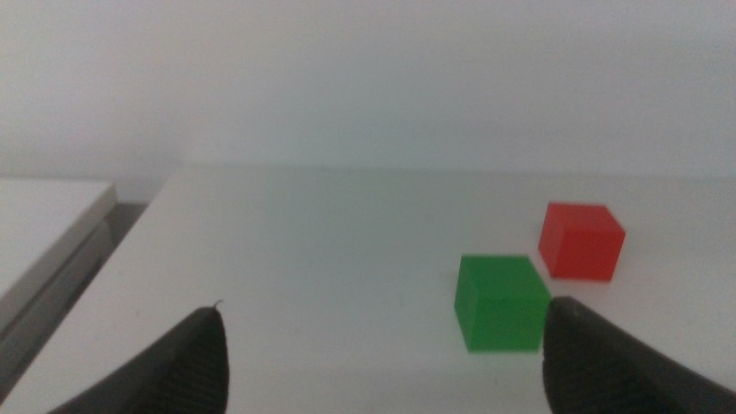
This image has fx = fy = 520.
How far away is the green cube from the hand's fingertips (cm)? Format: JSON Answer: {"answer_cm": 24.0}
